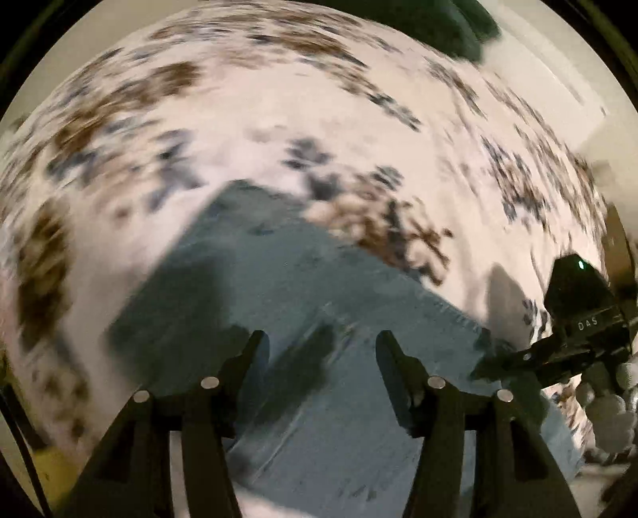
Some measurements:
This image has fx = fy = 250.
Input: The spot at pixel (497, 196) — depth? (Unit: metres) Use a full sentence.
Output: The z-distance from the camera to the spot at pixel (497, 196) is 0.278 metres.
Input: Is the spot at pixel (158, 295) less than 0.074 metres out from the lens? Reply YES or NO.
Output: NO
